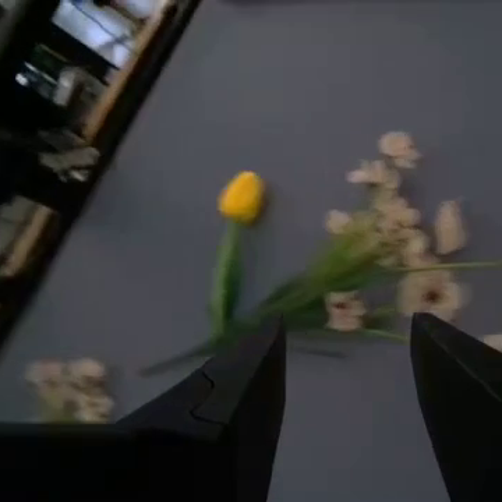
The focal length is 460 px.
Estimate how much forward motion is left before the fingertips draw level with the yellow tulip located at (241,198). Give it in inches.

Approximately 11.3 in.

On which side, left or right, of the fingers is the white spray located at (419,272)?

Right.

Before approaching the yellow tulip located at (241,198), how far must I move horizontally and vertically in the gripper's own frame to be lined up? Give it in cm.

Left by 6.9 cm / down by 3.7 cm.

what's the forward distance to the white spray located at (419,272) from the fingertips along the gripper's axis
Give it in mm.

Approximately 157 mm.

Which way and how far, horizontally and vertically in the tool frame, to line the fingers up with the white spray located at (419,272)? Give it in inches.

Right by 2.2 in / down by 2.0 in.

